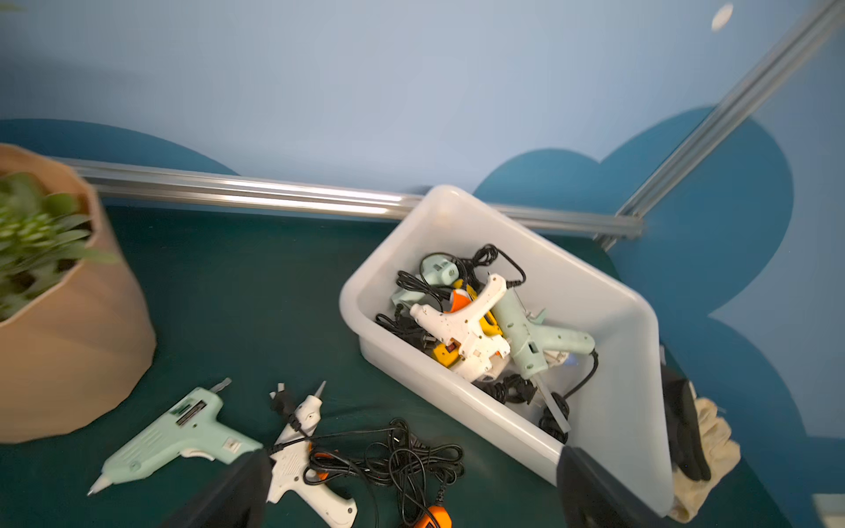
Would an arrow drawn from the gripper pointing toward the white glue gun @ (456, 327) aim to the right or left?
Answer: right
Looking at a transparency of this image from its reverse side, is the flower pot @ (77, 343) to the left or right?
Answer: right
